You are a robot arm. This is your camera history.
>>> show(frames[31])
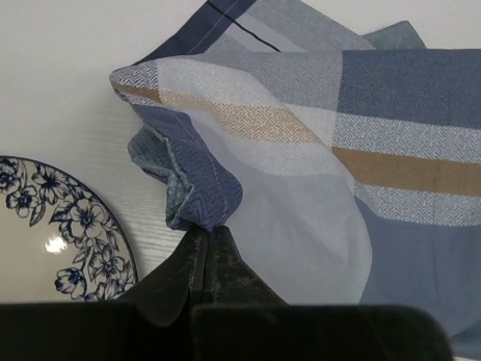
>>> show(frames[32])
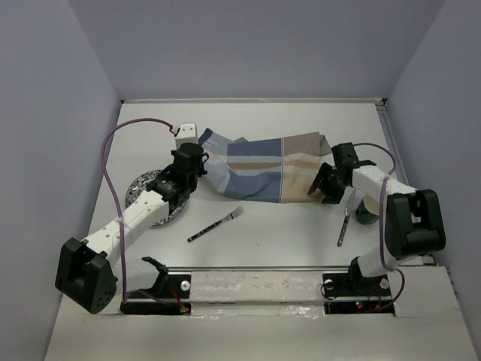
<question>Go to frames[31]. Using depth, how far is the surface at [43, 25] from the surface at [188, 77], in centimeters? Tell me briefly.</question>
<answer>About 14.8 cm apart.</answer>
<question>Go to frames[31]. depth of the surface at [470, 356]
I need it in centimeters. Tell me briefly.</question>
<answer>Around 30.5 cm.</answer>
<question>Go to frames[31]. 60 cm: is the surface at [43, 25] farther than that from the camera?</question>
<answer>No</answer>
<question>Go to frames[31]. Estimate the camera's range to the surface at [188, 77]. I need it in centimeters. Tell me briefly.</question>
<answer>Estimated at 29.8 cm.</answer>
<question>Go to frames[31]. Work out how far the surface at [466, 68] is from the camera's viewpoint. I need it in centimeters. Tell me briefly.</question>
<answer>Close to 35.0 cm.</answer>
